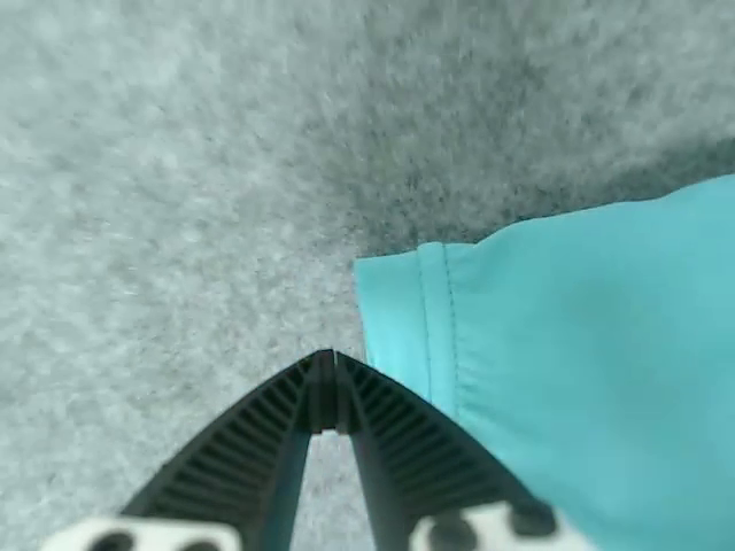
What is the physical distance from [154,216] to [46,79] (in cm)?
6.0

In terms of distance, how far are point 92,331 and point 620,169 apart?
7.46 inches

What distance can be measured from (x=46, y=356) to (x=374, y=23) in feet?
0.555

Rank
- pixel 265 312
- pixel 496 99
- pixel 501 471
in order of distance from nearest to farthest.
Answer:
pixel 501 471
pixel 496 99
pixel 265 312

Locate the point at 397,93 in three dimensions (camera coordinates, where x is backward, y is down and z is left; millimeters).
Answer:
(-165, -58, -10)

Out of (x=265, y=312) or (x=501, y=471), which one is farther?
(x=265, y=312)

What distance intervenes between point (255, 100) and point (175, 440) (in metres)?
0.126

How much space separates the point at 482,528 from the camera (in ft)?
0.243

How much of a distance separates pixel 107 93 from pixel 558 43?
148 millimetres

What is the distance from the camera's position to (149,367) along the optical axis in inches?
7.52

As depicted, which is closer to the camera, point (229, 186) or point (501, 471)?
point (501, 471)

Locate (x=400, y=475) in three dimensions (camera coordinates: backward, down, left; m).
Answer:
(-0.089, 0.034, -0.006)

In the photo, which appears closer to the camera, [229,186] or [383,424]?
[383,424]

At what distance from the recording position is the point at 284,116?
17.1cm

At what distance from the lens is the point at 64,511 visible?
0.678 ft

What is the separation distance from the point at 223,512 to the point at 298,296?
10.4cm

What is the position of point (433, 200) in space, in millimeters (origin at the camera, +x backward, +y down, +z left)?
(-168, -25, -22)

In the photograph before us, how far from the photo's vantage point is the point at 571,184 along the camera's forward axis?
16.1 cm

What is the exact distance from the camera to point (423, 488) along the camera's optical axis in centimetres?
8.5

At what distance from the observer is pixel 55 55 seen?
0.180 m

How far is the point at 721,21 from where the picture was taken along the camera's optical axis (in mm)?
148

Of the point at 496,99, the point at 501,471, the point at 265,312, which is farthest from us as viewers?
the point at 265,312

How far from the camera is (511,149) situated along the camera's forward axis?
0.533 feet
